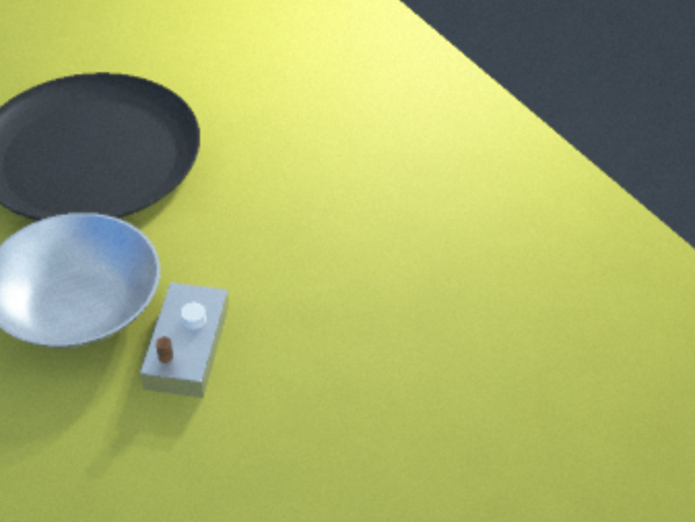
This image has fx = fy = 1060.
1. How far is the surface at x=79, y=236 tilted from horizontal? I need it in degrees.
51 degrees
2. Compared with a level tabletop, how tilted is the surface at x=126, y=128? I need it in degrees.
0 degrees
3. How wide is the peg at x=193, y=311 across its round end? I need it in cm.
2.2 cm
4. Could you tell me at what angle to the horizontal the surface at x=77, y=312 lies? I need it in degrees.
0 degrees
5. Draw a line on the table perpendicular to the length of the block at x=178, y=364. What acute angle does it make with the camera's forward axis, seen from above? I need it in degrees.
82 degrees
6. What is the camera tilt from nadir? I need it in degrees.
43 degrees
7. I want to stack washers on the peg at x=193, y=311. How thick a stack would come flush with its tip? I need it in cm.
1.2 cm
